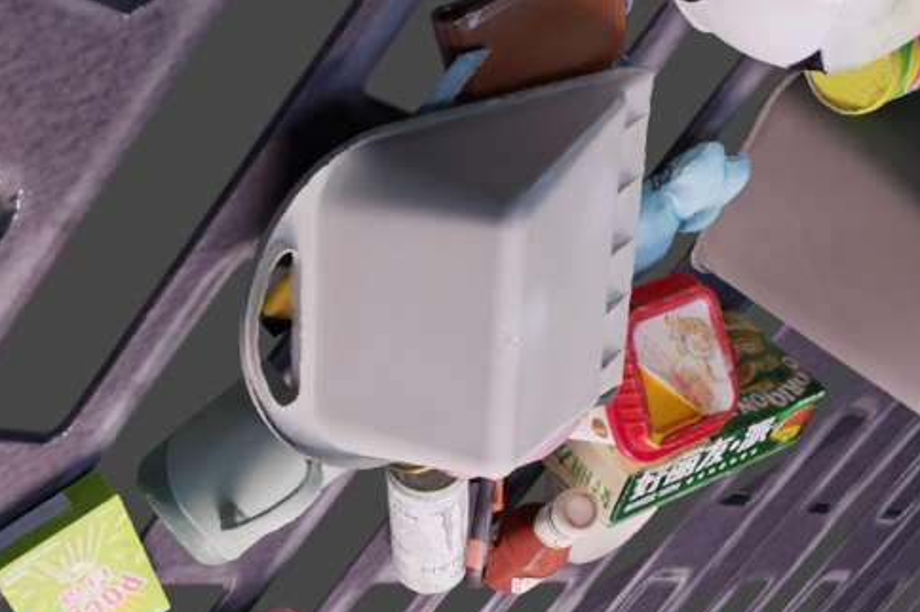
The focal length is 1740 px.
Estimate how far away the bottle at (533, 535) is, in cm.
134.7
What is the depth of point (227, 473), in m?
0.985
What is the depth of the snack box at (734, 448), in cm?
137.0
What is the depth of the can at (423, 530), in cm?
127.6
